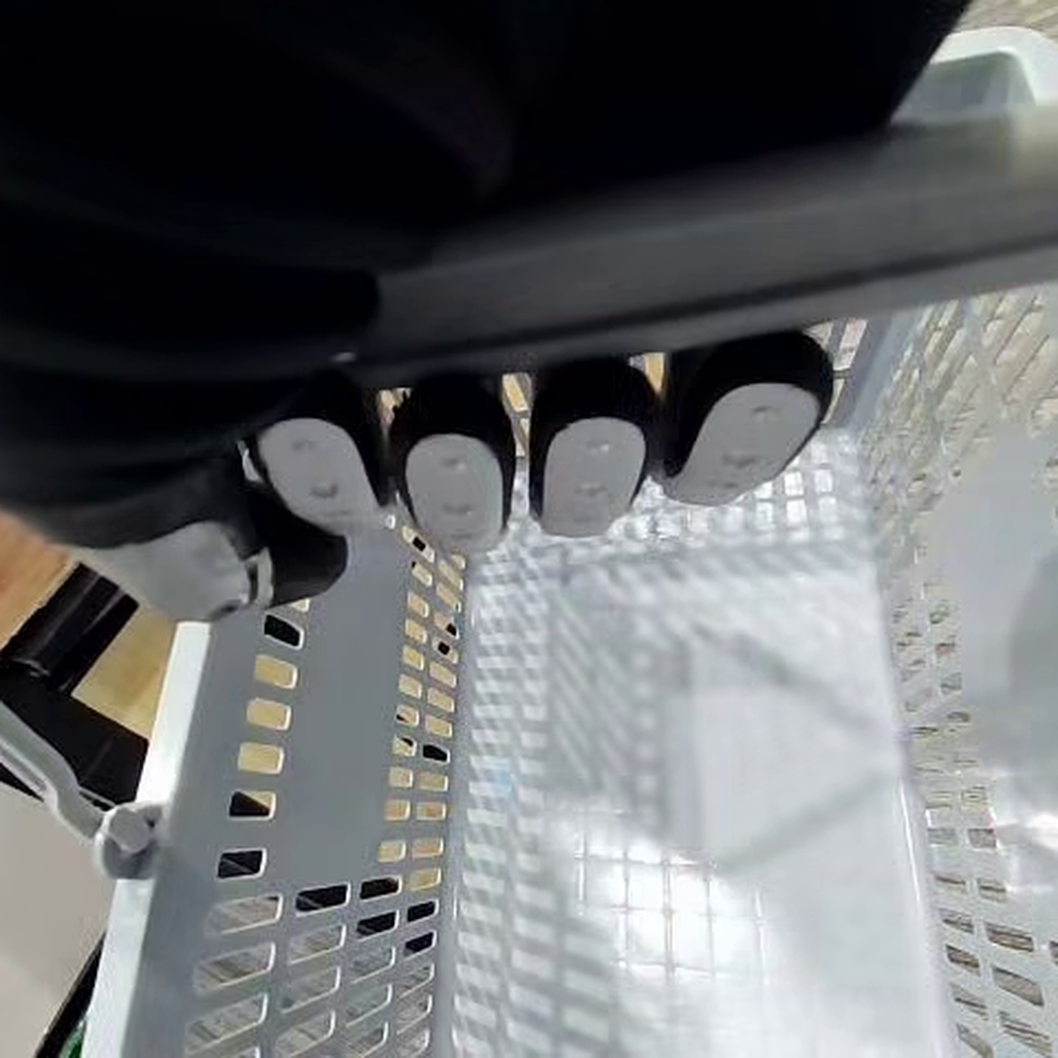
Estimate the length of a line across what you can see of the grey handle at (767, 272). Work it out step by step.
Actual size ≈ 1.4 cm
Edges: (754, 175), (775, 328)
Apparent size = √((775 - 754)² + (328 - 175)²) = 154 px
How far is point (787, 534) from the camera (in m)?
0.331
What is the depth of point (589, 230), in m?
0.056
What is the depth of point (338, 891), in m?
0.254
